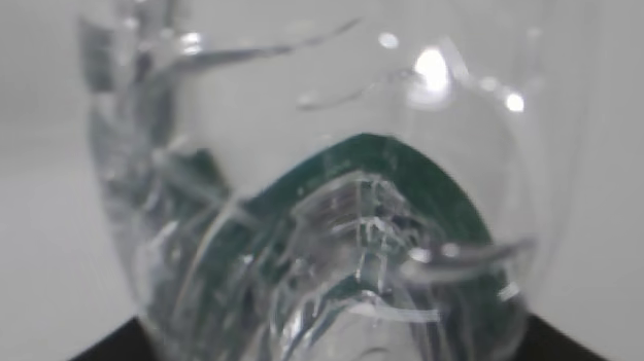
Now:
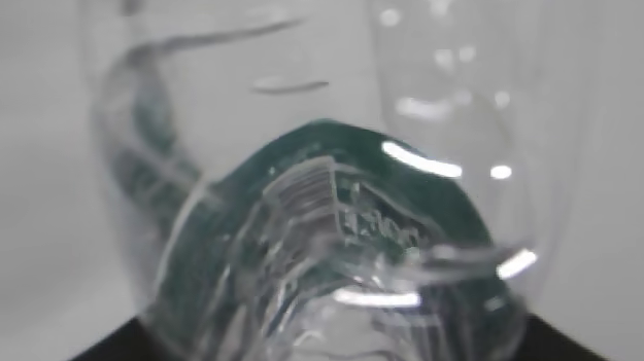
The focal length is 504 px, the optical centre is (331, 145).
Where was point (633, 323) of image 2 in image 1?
hidden
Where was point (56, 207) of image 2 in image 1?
[4, 45]
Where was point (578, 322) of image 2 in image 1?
hidden
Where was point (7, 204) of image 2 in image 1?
out of view
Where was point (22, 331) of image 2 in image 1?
out of view
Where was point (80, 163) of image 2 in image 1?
[46, 10]
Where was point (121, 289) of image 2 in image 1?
[41, 156]
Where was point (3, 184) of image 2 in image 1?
out of view
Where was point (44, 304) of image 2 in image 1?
out of view
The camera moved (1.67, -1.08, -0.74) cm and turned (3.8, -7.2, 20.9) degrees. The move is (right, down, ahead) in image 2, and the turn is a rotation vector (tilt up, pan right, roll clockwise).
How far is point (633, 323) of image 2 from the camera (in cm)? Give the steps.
Same point in image 1: hidden, so can't triangulate
Depth ≈ 42.4 cm
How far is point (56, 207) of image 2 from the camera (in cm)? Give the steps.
Same point in image 1: (4, 45)
Lens distortion: small
Without the rotation = (4, 45) rotated by (-3.8, 7.2, -20.9) degrees = (80, 187)
Disparity in x = 80 - 56 = 24 px
Pixels from centre = 80 - 331 = -251 px
Depth = (focal length * move right - pixels from centre * move ahead) / disparity = (504 * 1.67 - (-251) * (-0.74)) / 24 = (841.68 - 185.74) / 24 = 655.94 / 24 = 27.3 cm
